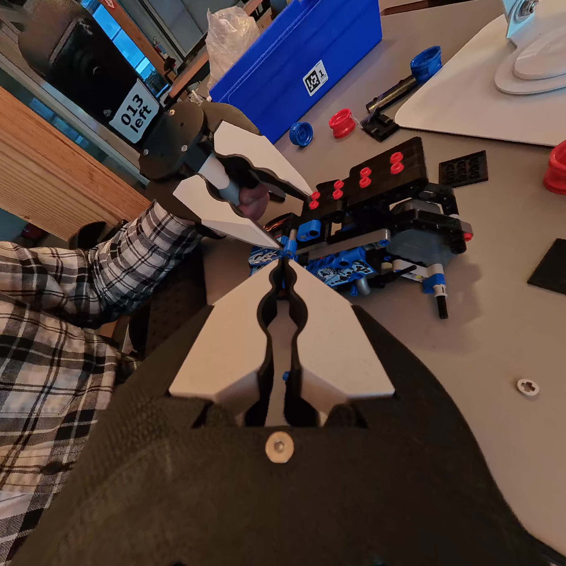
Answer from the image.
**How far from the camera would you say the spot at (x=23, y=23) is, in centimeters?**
Approximately 339.1 centimeters

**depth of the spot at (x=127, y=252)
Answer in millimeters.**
Approximately 348 millimeters

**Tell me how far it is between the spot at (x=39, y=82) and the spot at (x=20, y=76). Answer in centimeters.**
Approximately 24.6 centimeters

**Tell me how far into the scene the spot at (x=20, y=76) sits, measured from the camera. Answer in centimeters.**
Approximately 291.5 centimeters

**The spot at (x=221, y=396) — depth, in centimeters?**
Approximately 6.3 centimeters

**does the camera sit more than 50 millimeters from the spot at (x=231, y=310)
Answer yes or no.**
Yes

